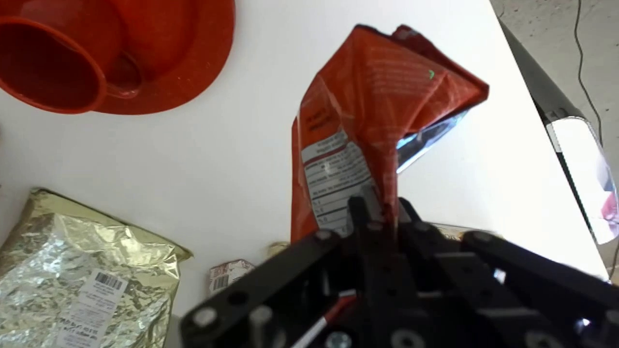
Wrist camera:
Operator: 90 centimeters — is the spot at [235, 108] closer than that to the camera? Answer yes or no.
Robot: yes
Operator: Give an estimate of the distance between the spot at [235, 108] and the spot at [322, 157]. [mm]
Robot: 279 millimeters
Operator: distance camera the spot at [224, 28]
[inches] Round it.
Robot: 13 inches
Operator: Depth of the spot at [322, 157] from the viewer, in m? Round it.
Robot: 0.17 meters
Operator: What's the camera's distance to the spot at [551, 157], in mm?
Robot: 493 millimeters
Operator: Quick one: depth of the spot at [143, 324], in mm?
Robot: 594 millimeters
